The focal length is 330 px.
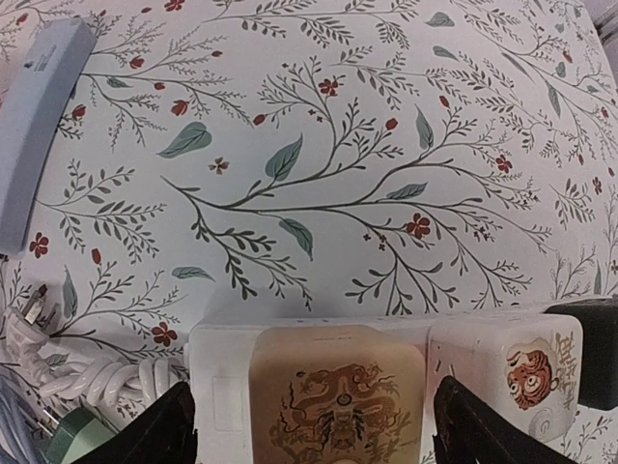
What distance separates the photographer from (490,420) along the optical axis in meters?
0.062

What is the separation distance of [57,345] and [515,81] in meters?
0.398

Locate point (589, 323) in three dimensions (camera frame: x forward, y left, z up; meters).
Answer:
(0.113, -0.132, -0.044)

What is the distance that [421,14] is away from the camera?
0.225m

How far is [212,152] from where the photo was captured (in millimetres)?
186

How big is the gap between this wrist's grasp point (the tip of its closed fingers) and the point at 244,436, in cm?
7.2

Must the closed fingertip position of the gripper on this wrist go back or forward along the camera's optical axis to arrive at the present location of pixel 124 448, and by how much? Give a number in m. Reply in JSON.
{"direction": "back", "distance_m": 0.038}

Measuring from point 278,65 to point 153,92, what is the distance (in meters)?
0.085

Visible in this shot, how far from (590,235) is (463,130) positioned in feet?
0.512

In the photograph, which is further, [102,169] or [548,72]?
[548,72]

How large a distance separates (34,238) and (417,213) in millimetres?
250

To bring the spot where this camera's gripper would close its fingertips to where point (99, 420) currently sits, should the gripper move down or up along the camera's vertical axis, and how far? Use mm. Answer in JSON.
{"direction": "down", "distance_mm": 65}

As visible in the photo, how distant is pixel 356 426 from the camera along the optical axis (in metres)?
0.088

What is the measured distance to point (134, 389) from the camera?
141 mm

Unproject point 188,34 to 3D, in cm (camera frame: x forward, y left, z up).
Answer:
(19.6, 8.7, 14.0)

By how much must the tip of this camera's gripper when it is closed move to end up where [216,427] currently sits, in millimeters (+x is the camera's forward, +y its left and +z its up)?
(43, 47, -43)

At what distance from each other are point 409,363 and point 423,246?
0.364 feet

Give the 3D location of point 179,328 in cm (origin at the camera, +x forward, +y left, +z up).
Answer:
(16.9, 7.3, -5.5)

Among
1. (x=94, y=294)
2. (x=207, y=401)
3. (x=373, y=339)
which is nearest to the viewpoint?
(x=373, y=339)

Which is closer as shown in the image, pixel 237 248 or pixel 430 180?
pixel 237 248

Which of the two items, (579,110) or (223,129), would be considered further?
(579,110)

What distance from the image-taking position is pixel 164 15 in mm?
197

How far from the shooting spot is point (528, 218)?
8.17 inches

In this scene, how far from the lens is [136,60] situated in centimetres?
18.9

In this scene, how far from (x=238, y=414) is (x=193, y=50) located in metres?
0.224

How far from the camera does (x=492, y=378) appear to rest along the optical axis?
0.321 feet

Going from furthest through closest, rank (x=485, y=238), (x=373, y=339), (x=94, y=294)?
1. (x=485, y=238)
2. (x=94, y=294)
3. (x=373, y=339)
